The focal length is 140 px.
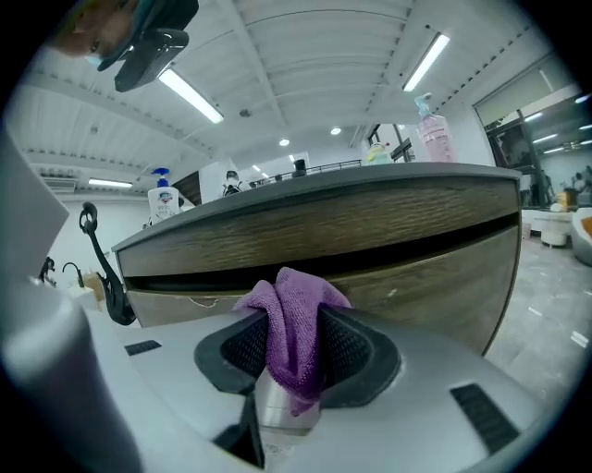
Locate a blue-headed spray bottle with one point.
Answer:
(162, 199)

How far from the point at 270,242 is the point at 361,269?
3.29 inches

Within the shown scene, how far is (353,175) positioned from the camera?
97 mm

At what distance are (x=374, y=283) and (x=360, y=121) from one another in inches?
146.05

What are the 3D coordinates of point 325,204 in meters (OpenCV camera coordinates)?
(0.022, -0.024, 0.107)

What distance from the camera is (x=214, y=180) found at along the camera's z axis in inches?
119.40

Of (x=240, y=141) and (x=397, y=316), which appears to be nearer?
(x=397, y=316)

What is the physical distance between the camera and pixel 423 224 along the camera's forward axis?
0.098m

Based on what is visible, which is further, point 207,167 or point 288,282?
point 207,167

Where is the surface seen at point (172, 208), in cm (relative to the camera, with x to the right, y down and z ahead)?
(-29.5, -6.5, 26.5)

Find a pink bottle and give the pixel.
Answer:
[433,129]

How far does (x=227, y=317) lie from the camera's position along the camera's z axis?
68 millimetres

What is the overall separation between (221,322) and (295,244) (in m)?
0.075

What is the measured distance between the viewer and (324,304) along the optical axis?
95mm

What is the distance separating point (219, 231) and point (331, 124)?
3543mm

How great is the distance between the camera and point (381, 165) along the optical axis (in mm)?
93

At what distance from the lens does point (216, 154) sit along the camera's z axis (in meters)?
2.817

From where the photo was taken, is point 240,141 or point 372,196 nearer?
point 372,196

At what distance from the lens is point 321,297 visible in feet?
0.323
